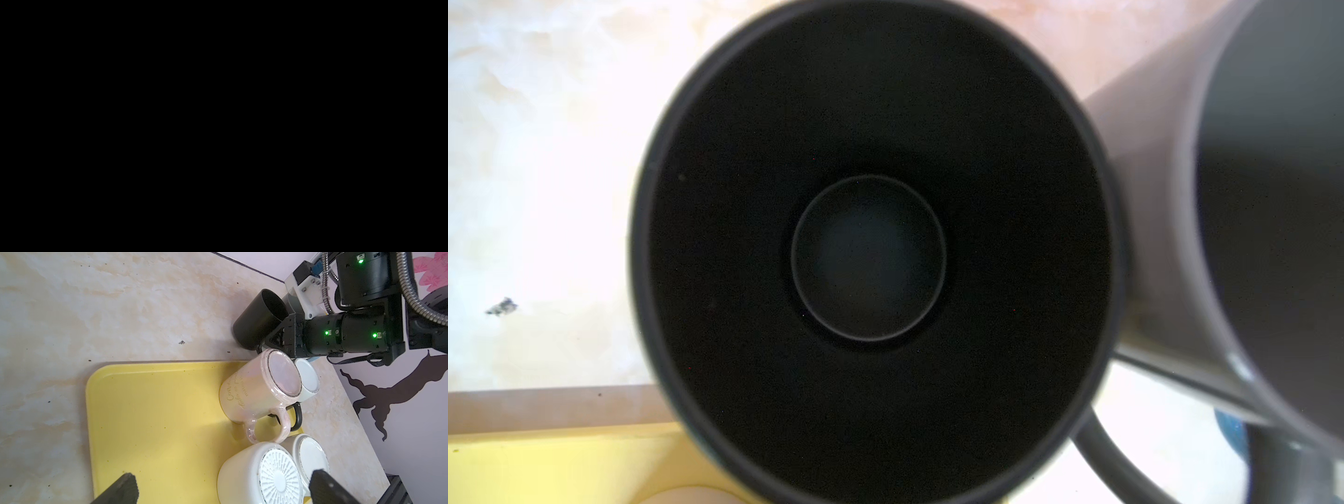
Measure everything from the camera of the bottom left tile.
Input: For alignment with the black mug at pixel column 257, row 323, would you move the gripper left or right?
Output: right
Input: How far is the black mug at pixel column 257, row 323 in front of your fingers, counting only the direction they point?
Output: 0.330 m
